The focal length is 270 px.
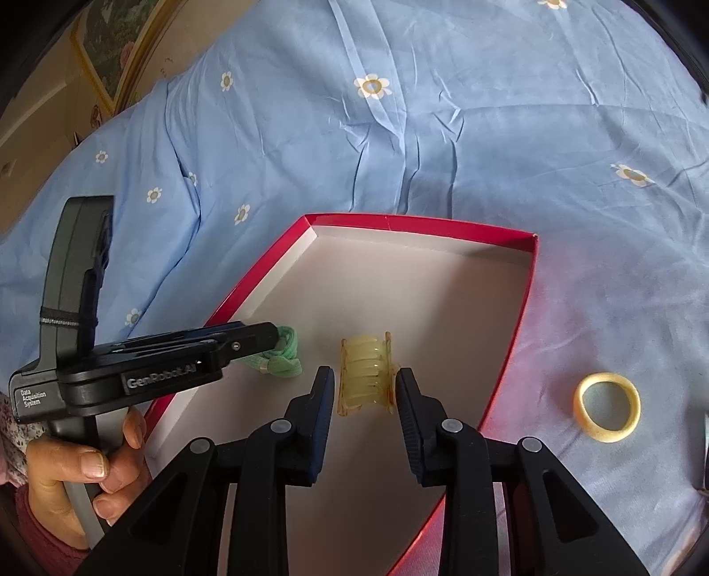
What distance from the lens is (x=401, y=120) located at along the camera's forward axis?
28.6 centimetres

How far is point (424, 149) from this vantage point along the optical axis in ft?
0.950

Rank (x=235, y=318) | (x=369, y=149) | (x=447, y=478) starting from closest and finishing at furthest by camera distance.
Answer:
(x=447, y=478)
(x=235, y=318)
(x=369, y=149)

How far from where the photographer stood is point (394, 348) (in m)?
0.157

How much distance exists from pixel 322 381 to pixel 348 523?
7.6 cm

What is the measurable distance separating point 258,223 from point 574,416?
44.7cm

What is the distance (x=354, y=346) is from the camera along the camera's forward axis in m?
0.130

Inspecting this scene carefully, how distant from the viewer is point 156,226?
1.702 feet

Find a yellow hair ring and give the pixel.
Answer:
(607, 414)

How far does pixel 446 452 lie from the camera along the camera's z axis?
6.9 cm

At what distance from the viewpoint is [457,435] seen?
2.76 inches

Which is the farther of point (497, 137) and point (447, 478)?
point (497, 137)

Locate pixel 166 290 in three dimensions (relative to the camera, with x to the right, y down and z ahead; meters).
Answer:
(-0.402, -0.029, 0.464)

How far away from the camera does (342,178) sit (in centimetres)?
34.2

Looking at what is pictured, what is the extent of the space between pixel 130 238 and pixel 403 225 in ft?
2.224

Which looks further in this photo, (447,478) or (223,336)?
(223,336)

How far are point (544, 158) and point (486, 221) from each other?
0.119m

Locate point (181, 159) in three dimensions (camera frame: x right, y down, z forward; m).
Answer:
(-0.477, -0.387, 0.539)
